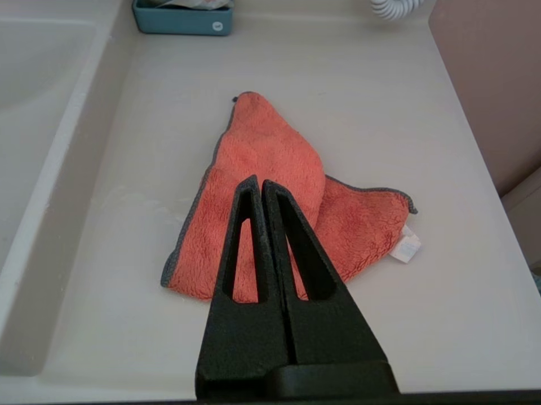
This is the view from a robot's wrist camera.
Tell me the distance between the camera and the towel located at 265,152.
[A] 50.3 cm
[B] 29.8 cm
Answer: B
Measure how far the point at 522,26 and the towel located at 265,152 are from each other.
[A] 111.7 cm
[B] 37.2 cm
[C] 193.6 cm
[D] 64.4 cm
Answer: B
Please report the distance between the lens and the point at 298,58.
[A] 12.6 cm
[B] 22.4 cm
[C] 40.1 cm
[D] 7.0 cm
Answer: C
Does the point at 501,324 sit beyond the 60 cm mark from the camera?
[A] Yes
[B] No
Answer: B
